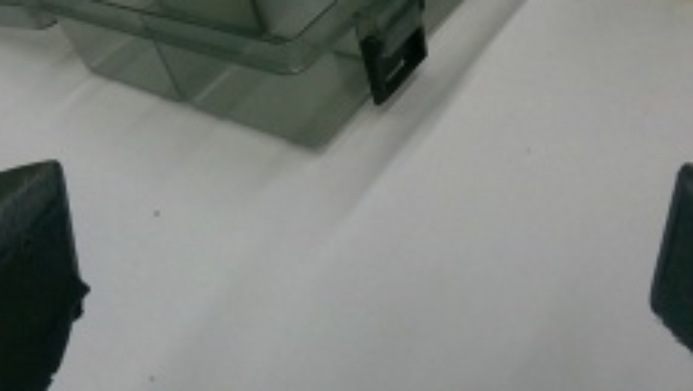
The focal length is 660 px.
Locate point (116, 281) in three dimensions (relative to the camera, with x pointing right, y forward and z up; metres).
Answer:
(-0.068, 0.190, -0.025)

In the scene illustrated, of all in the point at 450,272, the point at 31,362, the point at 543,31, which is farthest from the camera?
the point at 543,31

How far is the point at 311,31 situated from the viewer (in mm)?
182

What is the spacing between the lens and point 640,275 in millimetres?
159

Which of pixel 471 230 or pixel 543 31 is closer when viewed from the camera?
pixel 471 230

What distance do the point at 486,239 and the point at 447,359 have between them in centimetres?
3.7

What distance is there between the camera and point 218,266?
18.7cm

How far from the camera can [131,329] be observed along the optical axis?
0.177 metres

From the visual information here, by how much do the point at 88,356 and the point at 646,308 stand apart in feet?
0.466

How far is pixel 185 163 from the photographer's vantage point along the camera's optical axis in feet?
0.725

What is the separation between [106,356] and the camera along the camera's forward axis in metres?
0.172

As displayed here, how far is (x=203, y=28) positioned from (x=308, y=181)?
0.056 meters

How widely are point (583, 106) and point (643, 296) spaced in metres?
0.069

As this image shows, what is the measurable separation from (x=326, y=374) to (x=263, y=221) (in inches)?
2.23

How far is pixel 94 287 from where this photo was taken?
0.624 feet

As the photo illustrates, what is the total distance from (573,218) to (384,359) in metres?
0.063

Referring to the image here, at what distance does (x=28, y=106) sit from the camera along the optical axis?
10.49 inches

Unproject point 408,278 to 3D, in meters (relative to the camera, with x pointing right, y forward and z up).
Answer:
(0.016, 0.171, -0.022)

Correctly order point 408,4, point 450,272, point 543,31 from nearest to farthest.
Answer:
point 450,272 < point 408,4 < point 543,31

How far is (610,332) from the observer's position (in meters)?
0.150

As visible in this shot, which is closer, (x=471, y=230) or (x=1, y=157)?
(x=471, y=230)

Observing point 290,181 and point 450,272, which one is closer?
point 450,272

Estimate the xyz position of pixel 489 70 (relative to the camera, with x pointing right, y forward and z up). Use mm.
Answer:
(48, 224, 42)
